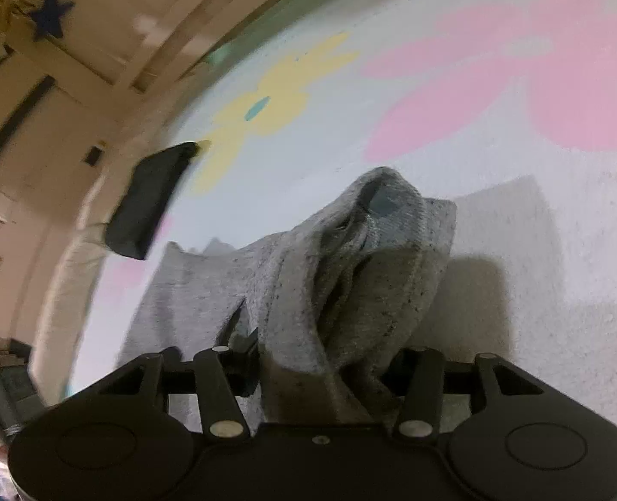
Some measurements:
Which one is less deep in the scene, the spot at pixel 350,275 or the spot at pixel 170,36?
the spot at pixel 350,275
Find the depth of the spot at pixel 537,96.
5.2 inches
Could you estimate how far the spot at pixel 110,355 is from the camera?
15.2 inches
